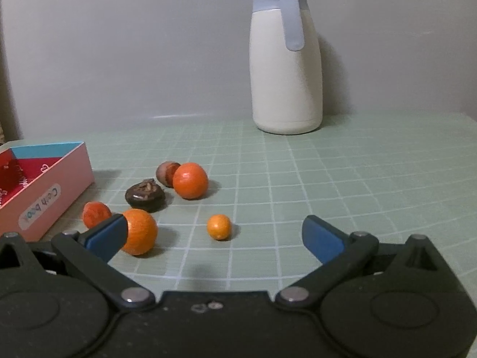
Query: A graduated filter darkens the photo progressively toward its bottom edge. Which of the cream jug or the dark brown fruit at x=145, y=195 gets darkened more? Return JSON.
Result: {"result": "the dark brown fruit"}
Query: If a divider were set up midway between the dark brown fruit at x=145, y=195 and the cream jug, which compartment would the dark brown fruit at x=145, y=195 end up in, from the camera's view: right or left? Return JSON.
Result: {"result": "left"}
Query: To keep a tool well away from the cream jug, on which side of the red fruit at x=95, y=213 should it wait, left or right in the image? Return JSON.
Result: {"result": "left"}
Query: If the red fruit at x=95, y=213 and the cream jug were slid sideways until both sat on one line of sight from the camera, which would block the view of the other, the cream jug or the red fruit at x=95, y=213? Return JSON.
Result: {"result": "the red fruit"}
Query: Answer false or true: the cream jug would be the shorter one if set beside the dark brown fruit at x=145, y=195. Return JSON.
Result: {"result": "false"}
